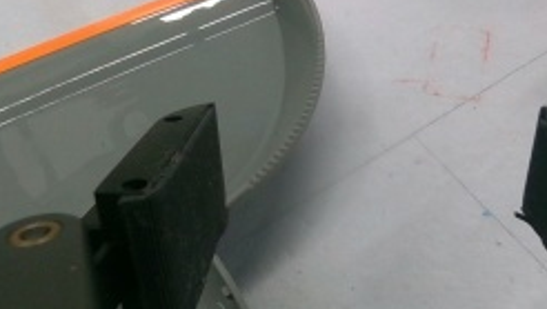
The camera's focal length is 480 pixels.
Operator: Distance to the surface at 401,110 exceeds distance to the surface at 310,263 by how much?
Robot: about 3.2 cm
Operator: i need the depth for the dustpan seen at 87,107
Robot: about 22.0 cm
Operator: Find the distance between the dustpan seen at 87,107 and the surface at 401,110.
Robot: about 13.2 cm
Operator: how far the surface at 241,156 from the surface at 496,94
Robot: about 10.7 cm
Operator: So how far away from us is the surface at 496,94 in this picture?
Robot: about 18.9 cm
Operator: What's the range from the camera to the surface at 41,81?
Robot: about 23.2 cm
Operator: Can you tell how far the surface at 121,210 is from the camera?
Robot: about 7.9 cm
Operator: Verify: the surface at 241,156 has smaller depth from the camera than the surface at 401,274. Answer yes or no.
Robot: no
